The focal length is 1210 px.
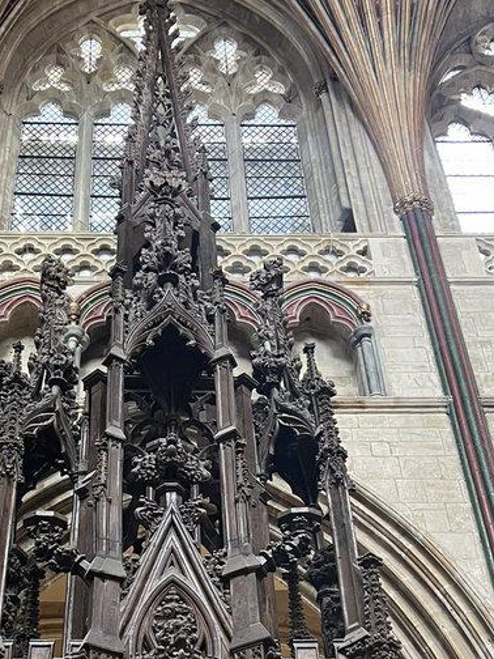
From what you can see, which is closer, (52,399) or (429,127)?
(52,399)

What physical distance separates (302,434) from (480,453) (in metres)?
2.89

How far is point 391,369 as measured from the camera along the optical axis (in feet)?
32.6

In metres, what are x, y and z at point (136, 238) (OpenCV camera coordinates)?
(-0.68, -0.55, 7.56)

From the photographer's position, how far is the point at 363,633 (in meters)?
5.05

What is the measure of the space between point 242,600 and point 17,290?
5750 millimetres

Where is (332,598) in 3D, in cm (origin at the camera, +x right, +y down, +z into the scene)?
(42, 132, 590)

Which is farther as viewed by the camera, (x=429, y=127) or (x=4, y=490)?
(x=429, y=127)

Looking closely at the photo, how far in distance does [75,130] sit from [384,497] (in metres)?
7.12

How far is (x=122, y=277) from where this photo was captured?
7.15 m

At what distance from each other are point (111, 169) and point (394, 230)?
361cm

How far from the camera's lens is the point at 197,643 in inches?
189

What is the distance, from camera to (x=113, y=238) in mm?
11163

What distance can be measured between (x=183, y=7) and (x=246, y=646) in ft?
38.7

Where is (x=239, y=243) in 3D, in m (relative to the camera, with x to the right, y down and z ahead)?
(-0.07, -0.76, 11.18)

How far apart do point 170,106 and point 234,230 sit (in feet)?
12.6

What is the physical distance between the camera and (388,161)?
39.9ft

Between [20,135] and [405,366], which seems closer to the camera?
[405,366]

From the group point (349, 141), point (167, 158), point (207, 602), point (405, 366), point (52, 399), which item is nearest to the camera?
point (207, 602)

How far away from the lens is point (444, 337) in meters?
10.1

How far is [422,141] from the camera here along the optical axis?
505 inches

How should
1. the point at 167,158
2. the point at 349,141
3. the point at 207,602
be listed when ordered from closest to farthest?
the point at 207,602, the point at 167,158, the point at 349,141

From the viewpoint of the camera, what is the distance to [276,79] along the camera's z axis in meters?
14.8
